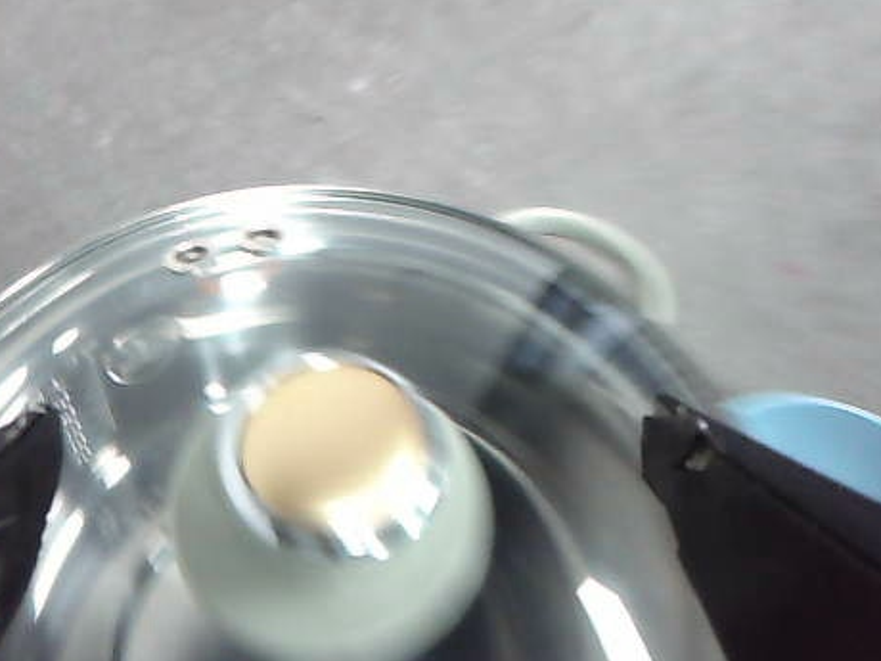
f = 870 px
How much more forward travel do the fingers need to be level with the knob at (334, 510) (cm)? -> 2.4 centimeters.
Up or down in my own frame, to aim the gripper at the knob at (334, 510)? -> Down.
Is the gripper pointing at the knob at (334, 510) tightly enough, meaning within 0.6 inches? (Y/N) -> N.
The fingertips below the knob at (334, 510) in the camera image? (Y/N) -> N.
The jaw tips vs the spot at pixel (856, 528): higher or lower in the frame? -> Higher.
